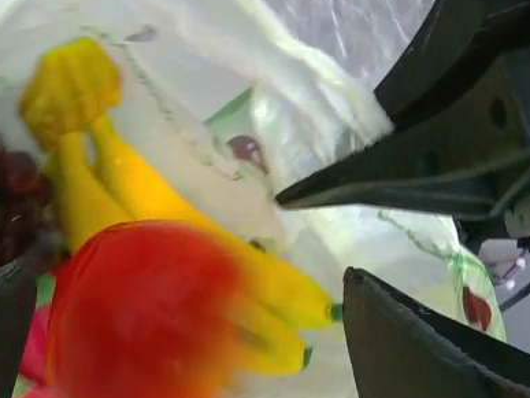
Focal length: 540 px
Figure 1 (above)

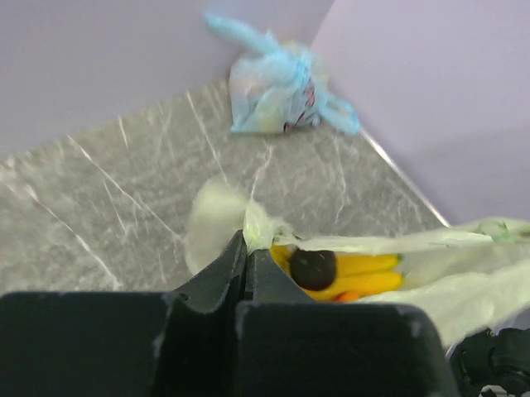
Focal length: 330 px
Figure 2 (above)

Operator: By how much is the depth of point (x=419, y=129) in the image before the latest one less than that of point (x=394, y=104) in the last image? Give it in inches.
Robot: 24.1
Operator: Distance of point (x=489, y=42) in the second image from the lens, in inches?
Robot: 23.1
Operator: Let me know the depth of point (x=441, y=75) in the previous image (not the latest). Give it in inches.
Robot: 5.8
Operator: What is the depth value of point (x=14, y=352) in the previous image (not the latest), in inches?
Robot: 5.0
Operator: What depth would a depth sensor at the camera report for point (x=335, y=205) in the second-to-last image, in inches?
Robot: 8.2
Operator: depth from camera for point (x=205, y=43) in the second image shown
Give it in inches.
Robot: 23.2
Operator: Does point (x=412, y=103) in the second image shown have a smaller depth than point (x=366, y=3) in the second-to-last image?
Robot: Nope
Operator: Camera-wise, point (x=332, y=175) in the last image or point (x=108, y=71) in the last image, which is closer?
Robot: point (x=108, y=71) in the last image
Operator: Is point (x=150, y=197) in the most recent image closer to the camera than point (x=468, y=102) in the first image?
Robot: Nope
